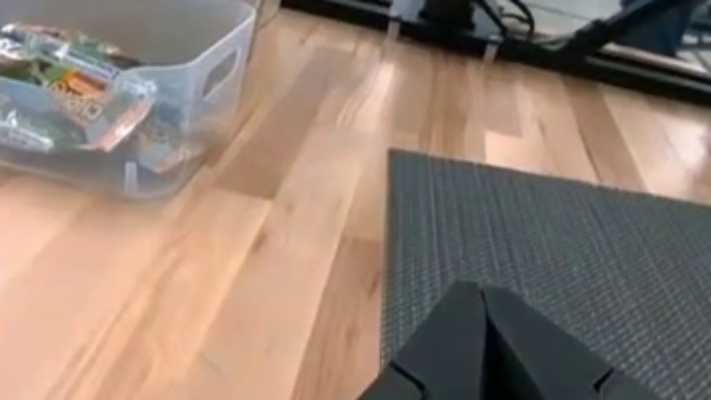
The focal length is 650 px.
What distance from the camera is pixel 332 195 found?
415 mm

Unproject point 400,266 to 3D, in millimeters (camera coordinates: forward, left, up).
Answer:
(362, -26, -37)

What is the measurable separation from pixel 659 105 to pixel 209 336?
0.573 metres

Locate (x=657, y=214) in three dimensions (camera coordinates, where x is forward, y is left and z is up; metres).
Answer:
(0.458, -0.224, -0.010)

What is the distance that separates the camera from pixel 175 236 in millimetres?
357

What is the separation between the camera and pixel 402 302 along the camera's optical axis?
1.102 feet

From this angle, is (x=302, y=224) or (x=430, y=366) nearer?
(x=430, y=366)

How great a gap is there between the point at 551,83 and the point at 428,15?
16.0 cm

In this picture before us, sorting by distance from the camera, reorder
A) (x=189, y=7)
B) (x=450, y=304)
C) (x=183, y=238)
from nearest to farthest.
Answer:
(x=450, y=304) → (x=183, y=238) → (x=189, y=7)

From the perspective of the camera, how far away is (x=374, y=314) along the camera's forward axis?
1.068 ft

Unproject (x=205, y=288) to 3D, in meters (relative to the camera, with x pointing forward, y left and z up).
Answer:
(0.326, 0.071, -0.043)

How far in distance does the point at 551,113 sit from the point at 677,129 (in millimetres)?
145

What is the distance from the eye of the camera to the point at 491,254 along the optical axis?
1.253 ft

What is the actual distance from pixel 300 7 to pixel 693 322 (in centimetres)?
54.4

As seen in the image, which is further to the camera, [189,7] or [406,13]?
[406,13]

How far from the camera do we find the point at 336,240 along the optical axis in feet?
1.230

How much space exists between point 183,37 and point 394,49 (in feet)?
0.887

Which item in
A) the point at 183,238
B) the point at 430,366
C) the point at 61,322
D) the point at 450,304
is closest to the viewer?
the point at 430,366

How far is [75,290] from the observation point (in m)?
0.311

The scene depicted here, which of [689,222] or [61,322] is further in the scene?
[689,222]

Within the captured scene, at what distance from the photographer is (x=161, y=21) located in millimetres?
460

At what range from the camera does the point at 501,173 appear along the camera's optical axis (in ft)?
1.560

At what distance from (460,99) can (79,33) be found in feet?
1.015
